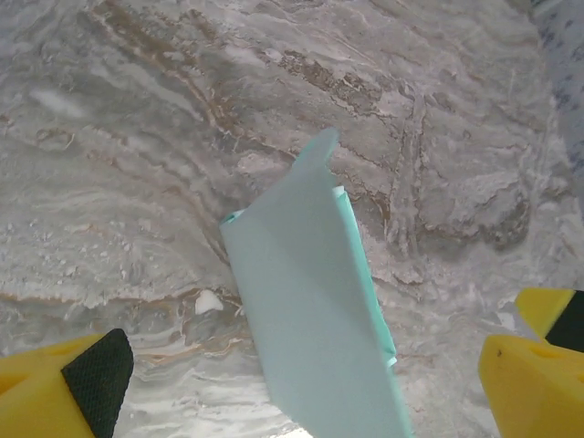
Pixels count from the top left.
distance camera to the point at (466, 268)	413 millimeters
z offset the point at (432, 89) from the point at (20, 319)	213 millimeters
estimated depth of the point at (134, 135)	272 millimeters
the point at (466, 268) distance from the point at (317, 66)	281 millimeters
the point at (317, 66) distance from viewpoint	362 millimeters
